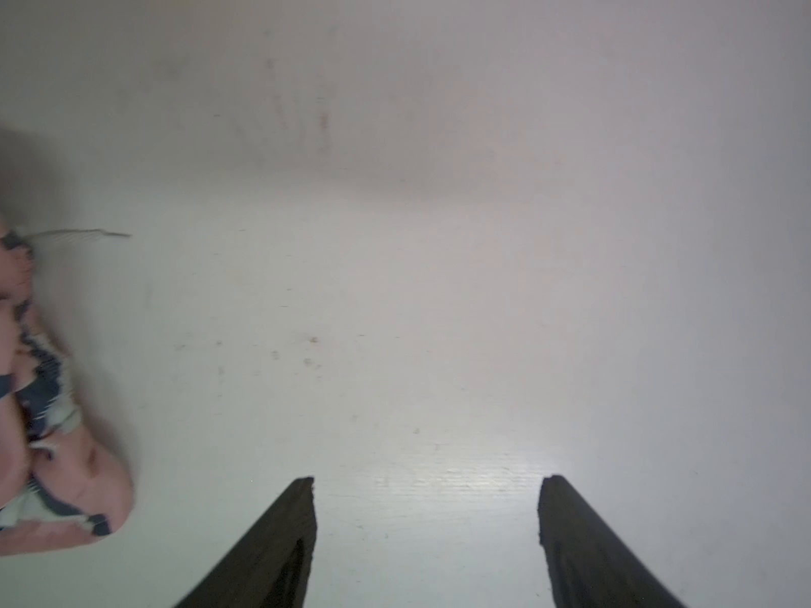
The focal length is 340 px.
| the pink cloth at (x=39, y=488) range from camera | 19.6 centimetres |
| lateral move to align with the pink cloth | 22.7 centimetres to the left |
